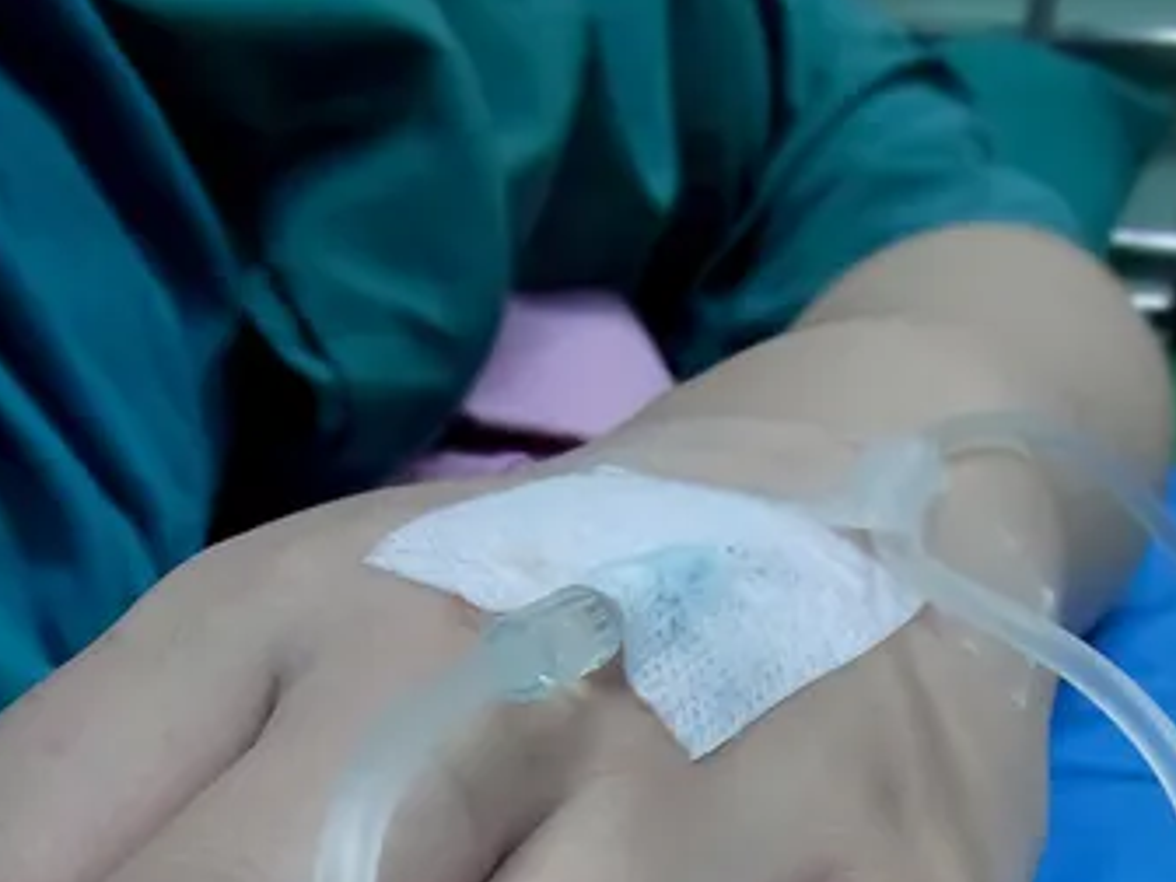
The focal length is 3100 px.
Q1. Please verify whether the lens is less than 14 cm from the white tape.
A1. No.

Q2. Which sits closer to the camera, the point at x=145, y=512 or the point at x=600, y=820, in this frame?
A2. The point at x=600, y=820.

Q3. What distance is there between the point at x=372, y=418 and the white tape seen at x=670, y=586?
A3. 11.0 cm.

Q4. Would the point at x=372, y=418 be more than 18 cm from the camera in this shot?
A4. Yes.

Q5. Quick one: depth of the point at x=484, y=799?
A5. 27.1 cm.

